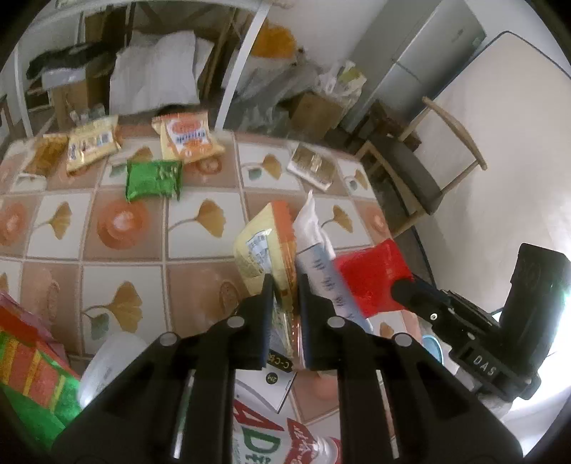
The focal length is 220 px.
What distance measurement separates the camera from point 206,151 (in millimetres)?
275

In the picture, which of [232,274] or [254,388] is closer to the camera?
[254,388]

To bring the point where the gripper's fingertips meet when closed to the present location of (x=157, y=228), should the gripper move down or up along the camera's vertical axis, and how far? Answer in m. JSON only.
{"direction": "up", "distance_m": 0.033}

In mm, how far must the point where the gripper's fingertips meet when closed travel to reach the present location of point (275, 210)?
46

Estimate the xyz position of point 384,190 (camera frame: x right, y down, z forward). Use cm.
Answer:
(68.7, -25.4, 141.4)

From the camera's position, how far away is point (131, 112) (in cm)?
86.2

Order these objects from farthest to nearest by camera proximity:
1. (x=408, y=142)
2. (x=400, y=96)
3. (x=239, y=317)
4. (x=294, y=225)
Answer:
(x=400, y=96) > (x=408, y=142) > (x=294, y=225) > (x=239, y=317)

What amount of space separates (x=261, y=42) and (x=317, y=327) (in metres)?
1.60

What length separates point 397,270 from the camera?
0.14m

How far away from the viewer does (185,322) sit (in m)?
0.17

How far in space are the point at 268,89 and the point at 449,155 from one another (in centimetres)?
120.3

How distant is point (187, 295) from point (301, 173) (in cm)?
24.1

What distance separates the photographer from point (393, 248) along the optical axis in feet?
0.46

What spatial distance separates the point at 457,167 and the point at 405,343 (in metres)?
1.48

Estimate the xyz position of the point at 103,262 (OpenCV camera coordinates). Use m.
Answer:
(-0.185, 0.035, 0.162)

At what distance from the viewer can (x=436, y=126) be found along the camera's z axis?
1.17 meters

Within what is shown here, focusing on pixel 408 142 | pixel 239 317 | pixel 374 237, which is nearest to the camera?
pixel 239 317

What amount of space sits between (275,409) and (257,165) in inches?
12.23

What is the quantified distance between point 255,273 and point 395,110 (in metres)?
1.81

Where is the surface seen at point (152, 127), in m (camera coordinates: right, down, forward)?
(-0.211, -0.156, 0.273)

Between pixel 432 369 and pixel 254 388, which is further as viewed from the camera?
pixel 254 388

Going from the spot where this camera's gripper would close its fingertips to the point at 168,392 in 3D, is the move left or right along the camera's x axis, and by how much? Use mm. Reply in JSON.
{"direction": "left", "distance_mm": 34}

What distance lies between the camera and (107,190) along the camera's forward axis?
198 millimetres

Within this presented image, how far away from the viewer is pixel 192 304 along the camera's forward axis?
0.18m

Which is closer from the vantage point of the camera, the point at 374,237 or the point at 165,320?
the point at 165,320

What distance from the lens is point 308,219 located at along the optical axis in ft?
0.85

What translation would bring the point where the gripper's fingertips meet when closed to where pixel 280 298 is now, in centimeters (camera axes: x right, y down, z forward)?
(-0.3, 0.4, -1.5)
